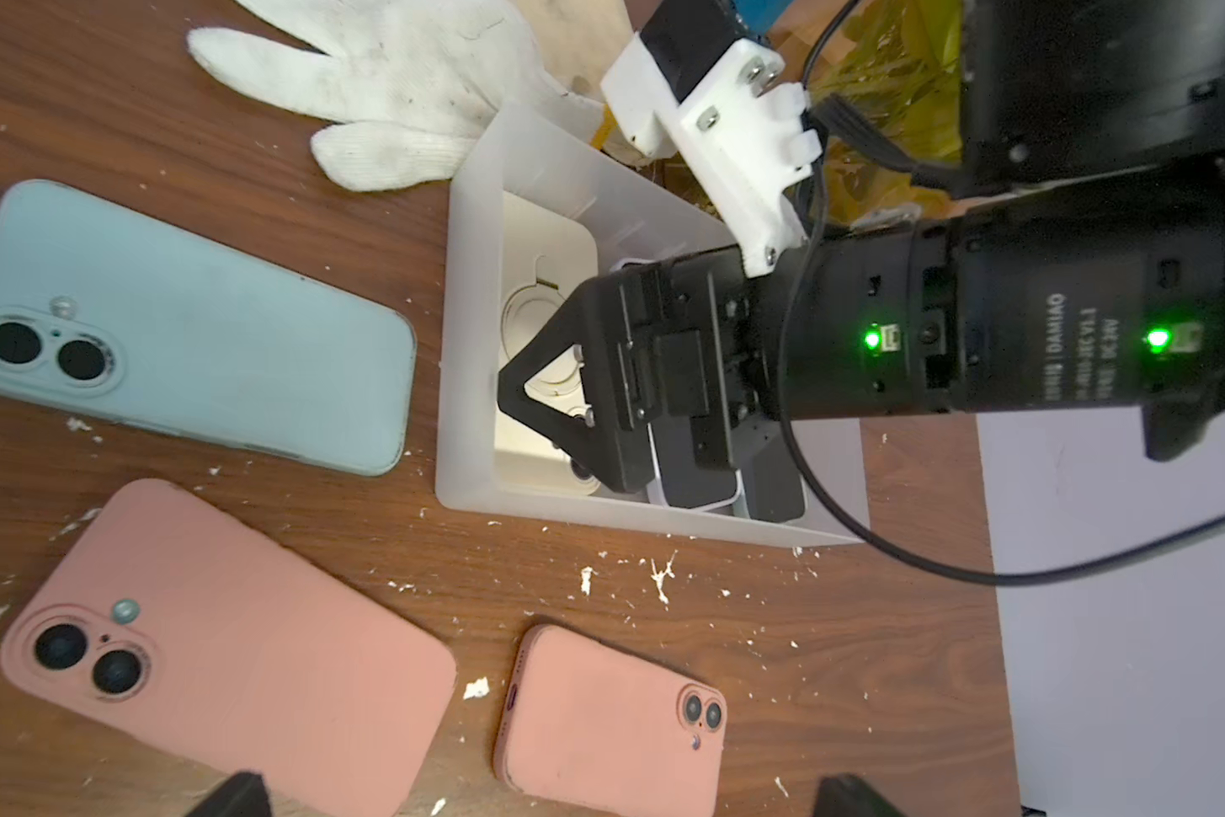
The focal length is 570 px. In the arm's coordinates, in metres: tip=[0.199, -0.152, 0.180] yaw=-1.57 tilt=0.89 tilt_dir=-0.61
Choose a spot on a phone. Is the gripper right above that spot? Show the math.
Phone: pixel (121, 321)
Spot straight below the gripper: (299, 664)
Gap right in the picture ≈ -0.074 m
Gap up in the picture ≈ 0.118 m
Picture right, in the arm's axes = (cos(yaw), sin(yaw)) = (cos(-1.57), sin(-1.57)) = (0.001, -1.000)
Picture up, in the arm's axes = (-sin(yaw), cos(yaw)) = (1.000, 0.001)
Move = gap right · picture right + gap up · picture up = -0.074 · (0.001, -1.000) + 0.118 · (1.000, 0.001) = (0.118, 0.074) m
Goal = tip + move = (0.199, -0.152) + (0.118, 0.074) = (0.317, -0.078) m
Distance to move = √(0.118² + 0.074²) = 0.139 m
Lined up (within 0.02 m)? 0.139 ≥ 0.02, so no
